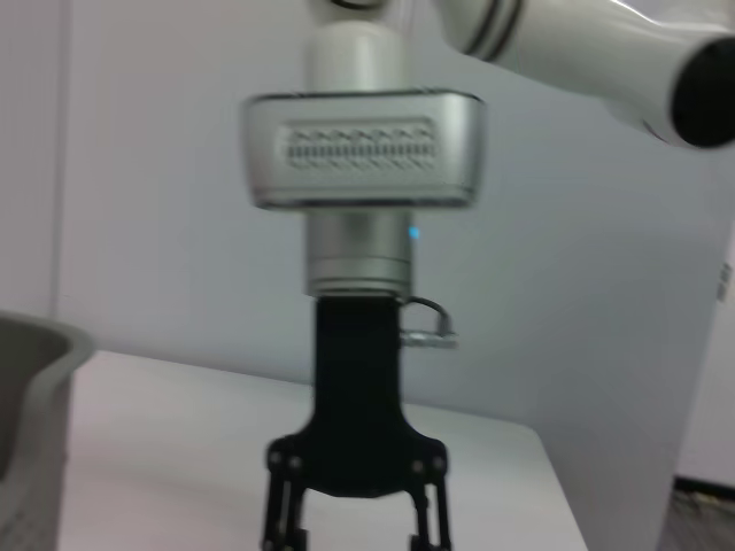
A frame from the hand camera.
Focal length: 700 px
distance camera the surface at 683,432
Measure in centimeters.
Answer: Roughly 82.3 centimeters.
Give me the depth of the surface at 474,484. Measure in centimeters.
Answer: Roughly 65.2 centimeters.
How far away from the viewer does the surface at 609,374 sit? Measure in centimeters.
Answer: Roughly 81.9 centimeters.
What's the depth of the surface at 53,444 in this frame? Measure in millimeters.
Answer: Roughly 277 millimeters.
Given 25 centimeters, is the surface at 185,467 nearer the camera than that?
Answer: No.
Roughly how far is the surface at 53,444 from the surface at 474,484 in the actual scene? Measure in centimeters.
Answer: Roughly 45.6 centimeters.
